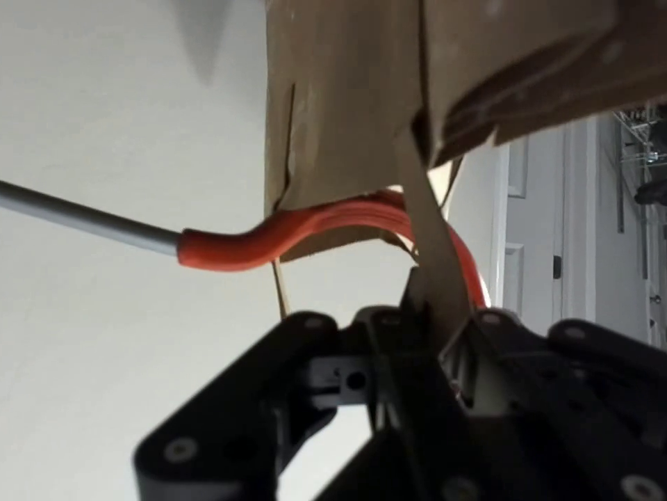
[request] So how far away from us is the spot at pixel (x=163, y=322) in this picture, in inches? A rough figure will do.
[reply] Roughly 19 inches from the viewpoint.
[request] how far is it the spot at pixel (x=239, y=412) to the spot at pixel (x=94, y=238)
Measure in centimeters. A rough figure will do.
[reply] roughly 39 centimeters
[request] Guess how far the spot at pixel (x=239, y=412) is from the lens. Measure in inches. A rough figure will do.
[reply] 4 inches.
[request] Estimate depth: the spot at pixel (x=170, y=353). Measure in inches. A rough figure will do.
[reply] Roughly 19 inches.
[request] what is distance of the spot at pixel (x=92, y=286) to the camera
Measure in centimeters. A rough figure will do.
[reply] The spot at pixel (x=92, y=286) sits about 44 centimeters away.
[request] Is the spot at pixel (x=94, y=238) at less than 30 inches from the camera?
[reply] yes
